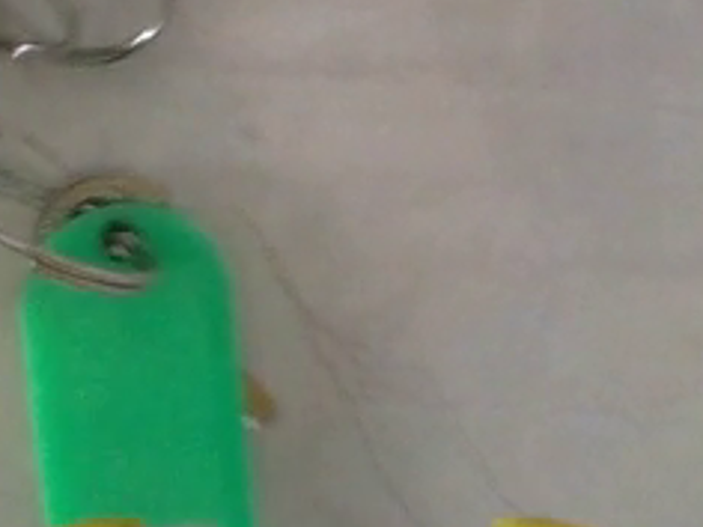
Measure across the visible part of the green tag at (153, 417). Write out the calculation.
Physical size ≈ 2.1 cm
Edge pixels: (36, 432), (242, 406)
Size in the image = √((242 − 36)² + (432 − 406)²) = 208 px
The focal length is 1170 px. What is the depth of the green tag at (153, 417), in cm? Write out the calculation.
Depth = focal length × physical size ÷ size in the image = 1170 × 2.1 ÷ 208 = 11.8 cm
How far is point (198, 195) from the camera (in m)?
0.125
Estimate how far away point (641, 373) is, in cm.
14.0
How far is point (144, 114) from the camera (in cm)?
12.3
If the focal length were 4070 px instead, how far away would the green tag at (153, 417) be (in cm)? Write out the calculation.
Depth = focal length × physical size ÷ size in the image = 4070 × 2.1 ÷ 208 = 41.1 cm
